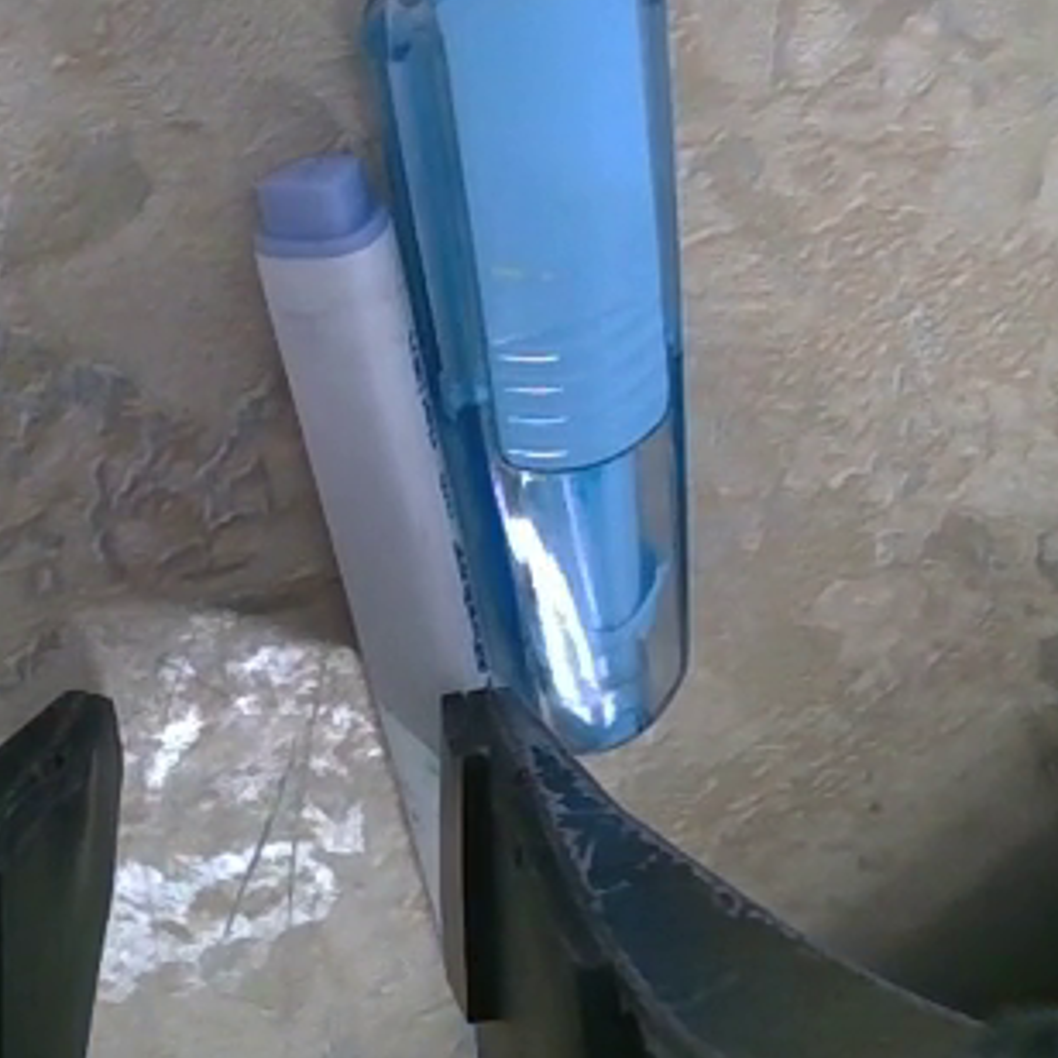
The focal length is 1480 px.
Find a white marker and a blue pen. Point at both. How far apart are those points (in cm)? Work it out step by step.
White marker: pixel (355, 462), depth: about 14.2 cm
Blue pen: pixel (547, 293), depth: about 13.6 cm
Offset across the image: about 2.3 cm
Depth offset = 14.2 - 13.6 = 0.6 cm
Total distance = sqrt(offset across the image^2 + depth offset^2) = sqrt(2.3^2 + 0.6^2) = 2.4 cm
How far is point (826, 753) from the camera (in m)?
0.183
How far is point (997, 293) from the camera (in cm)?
16.6
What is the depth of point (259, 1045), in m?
0.174
